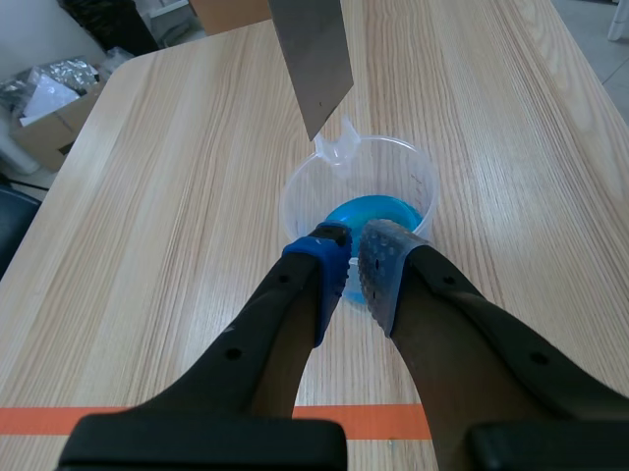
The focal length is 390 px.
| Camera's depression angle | 52 deg |
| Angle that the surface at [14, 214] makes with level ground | 60 deg |
